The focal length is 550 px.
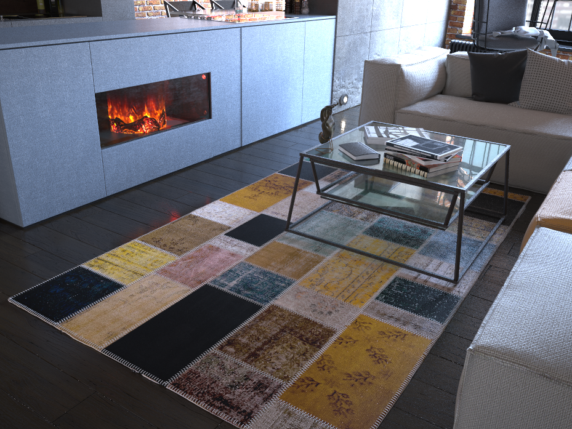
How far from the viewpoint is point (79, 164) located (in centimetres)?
277

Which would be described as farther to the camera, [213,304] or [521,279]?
[213,304]

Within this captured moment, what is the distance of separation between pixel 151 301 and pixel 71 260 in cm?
52

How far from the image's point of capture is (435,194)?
104 inches

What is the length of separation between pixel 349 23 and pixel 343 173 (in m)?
1.92

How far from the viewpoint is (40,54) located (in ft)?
8.04

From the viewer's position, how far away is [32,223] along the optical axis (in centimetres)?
263

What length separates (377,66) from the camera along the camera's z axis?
3521 mm

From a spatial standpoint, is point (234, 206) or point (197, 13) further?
point (197, 13)

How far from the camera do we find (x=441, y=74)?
12.9ft

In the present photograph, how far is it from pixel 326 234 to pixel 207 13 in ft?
12.6

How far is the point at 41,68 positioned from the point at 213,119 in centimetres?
126

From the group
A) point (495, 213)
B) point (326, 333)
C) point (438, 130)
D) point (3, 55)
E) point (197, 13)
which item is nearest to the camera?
point (326, 333)

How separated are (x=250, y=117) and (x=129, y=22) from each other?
101cm

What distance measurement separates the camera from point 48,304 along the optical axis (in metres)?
2.02

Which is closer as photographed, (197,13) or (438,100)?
(438,100)

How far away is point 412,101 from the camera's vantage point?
11.9 feet

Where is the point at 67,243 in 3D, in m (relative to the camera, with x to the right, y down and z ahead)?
(-0.99, 0.13, 2.49)

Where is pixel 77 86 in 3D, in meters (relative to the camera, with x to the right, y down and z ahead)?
(-1.00, -0.62, 2.65)

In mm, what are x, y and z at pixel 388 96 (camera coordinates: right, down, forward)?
(667, -771, 3544)

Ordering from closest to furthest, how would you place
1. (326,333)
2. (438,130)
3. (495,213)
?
(326,333) → (495,213) → (438,130)

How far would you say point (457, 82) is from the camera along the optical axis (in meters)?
3.95

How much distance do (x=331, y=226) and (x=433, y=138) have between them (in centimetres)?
69
